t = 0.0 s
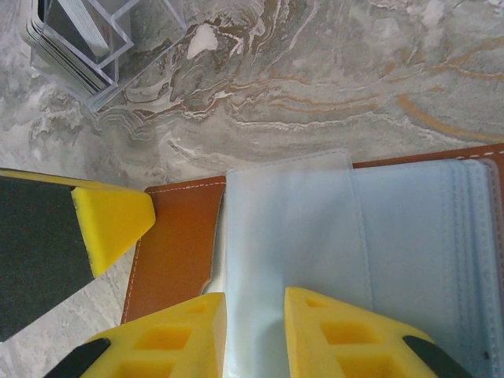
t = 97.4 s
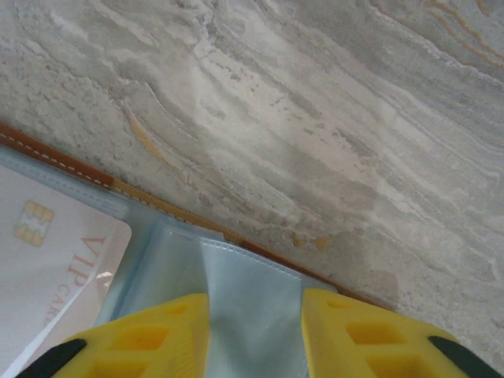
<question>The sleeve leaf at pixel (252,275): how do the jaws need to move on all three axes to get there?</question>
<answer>Left: 0.1 centimetres, up: 1.0 centimetres, forward: 0.2 centimetres</answer>
